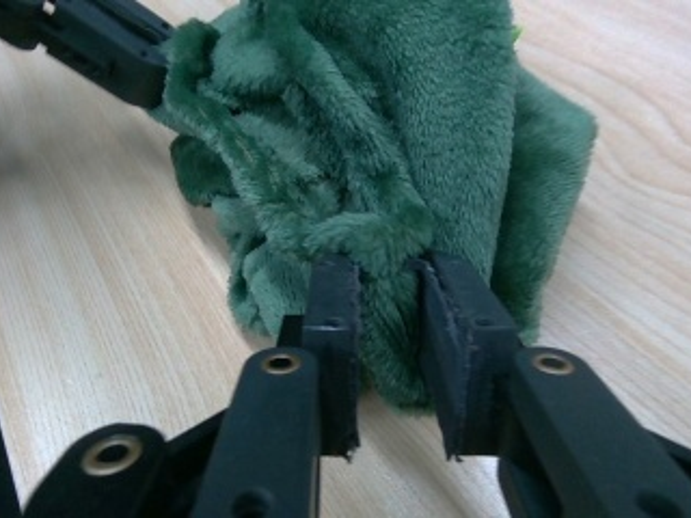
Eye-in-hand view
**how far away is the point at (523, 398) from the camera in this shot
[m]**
0.065

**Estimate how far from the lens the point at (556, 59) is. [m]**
0.203

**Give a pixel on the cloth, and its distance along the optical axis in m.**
(376, 130), 0.126 metres

